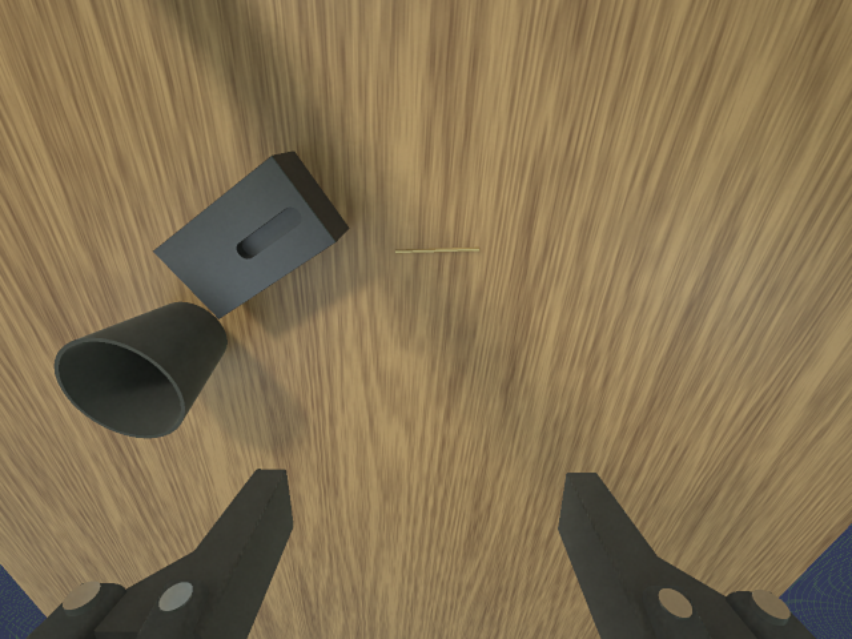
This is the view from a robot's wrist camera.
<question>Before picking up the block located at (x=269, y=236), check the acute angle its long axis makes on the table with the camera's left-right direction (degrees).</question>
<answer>Around 32°.</answer>
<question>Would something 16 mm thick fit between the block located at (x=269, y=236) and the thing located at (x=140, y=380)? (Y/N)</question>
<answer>Y.</answer>
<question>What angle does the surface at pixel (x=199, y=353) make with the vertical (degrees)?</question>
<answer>Around 9°.</answer>
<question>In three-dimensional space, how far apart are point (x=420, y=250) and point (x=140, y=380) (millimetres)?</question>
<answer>Around 263 mm.</answer>
